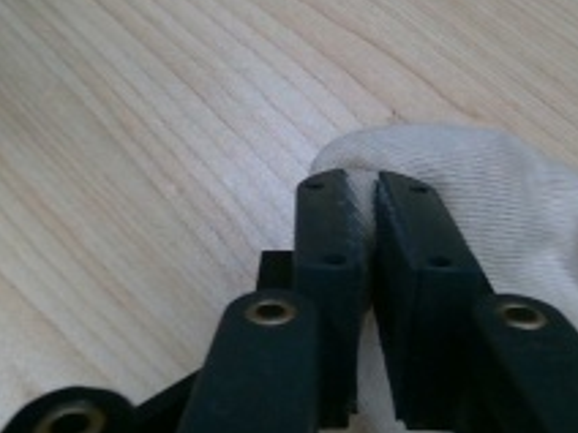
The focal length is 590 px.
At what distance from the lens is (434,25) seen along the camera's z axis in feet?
0.58

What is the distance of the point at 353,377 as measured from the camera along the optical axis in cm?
7.6

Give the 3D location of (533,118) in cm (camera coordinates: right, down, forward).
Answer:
(6.9, -2.8, 16.3)

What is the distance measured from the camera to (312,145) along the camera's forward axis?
0.15 meters

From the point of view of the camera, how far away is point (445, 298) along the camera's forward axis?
0.238 feet

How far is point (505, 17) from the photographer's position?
182 mm

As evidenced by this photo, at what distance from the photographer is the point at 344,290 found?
0.07m

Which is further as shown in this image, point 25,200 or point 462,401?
point 25,200

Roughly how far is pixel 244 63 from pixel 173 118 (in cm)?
2.7

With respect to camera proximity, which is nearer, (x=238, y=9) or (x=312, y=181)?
(x=312, y=181)

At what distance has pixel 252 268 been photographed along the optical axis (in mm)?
137

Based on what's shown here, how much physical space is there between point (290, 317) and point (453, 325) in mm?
21

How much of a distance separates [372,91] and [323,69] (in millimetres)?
15

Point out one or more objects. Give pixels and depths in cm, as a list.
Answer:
- cream sock (554, 243): 10.9 cm

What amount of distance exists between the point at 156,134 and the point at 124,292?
1.68 inches

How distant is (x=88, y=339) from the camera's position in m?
0.13

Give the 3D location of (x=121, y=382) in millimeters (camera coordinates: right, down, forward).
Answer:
(-34, 34, 124)

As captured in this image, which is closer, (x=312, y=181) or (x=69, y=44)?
(x=312, y=181)
